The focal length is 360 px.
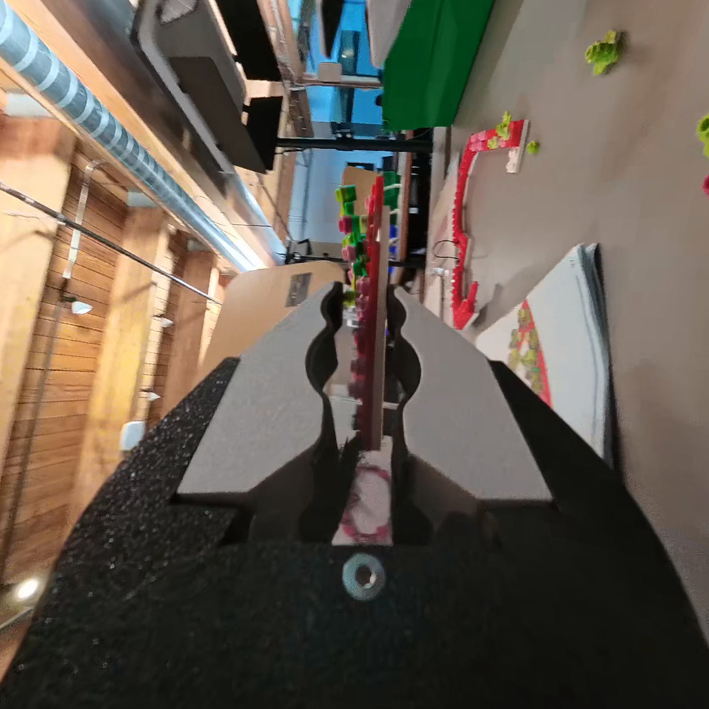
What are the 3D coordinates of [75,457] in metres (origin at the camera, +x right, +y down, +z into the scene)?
(-2.486, 0.894, 3.388)

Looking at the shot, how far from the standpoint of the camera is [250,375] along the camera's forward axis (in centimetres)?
9.0

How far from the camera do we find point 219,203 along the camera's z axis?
4.18m

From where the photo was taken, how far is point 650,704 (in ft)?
0.14

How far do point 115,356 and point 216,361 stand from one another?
351.0 centimetres

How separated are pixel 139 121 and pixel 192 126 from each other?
305.0cm

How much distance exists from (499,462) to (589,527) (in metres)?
0.02

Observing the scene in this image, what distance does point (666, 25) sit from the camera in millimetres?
113

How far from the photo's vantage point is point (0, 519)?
109.22 inches

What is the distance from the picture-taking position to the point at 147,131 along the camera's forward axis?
9.493 feet

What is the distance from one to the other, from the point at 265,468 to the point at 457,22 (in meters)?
0.46

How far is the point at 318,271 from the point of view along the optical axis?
0.63 meters

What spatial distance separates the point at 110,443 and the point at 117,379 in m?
0.57

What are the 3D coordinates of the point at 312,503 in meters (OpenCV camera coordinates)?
(-0.009, 0.031, 0.080)

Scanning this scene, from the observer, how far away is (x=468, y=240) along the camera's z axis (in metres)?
0.36

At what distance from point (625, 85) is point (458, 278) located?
0.24 metres

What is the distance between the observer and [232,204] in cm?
424.1

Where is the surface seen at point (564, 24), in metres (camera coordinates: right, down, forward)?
(0.116, -0.182, 0.182)
